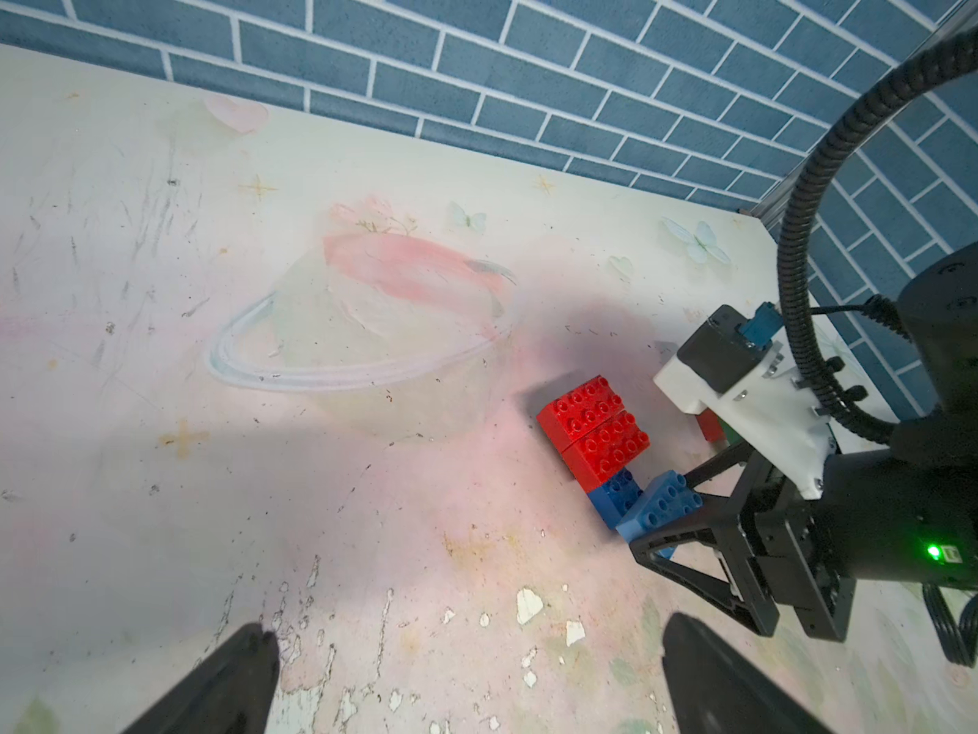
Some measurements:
what's the forward distance to the small blue brick at (667, 503) from the fingertips along the gripper's pointing direction
Measure in m. Reply in plain English.
Answer: In the gripper's forward direction, the gap from the tips to the small blue brick at (667, 503) measures 0.153m.
